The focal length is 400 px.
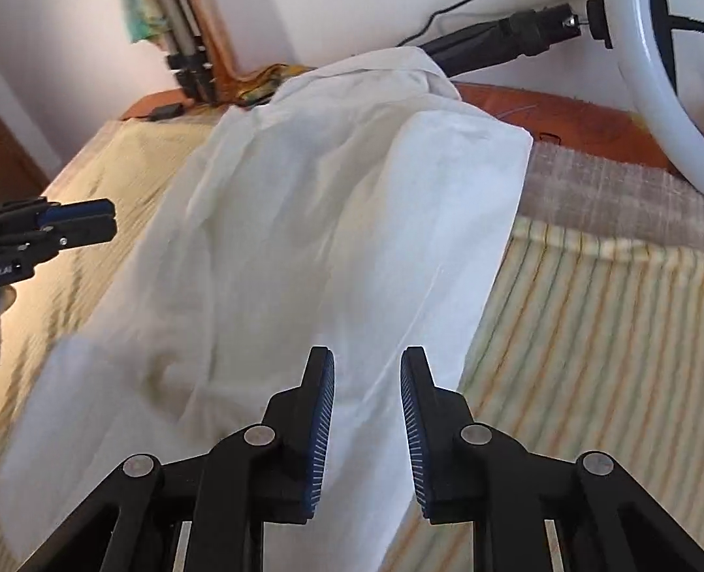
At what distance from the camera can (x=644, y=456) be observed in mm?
145

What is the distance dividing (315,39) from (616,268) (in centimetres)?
34.6

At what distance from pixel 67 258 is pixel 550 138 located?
497 mm

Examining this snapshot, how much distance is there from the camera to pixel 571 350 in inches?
7.15

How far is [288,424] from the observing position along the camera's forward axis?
8.6cm

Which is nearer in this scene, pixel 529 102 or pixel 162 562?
pixel 162 562

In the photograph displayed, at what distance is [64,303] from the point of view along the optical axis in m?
0.339

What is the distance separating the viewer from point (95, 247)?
36.6 centimetres

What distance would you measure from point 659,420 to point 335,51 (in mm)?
406

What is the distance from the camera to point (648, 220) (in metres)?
0.199

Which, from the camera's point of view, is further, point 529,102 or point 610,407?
point 529,102

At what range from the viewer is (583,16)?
7.54 inches

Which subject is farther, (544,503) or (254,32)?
(254,32)

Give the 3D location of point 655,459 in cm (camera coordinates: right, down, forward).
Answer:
(14.5, 8.9, 14.1)

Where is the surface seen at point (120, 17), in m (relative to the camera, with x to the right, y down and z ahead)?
(-0.345, -0.380, 0.417)

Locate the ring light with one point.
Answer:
(630, 38)

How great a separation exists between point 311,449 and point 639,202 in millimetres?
247

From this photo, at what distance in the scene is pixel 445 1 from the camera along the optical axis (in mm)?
256
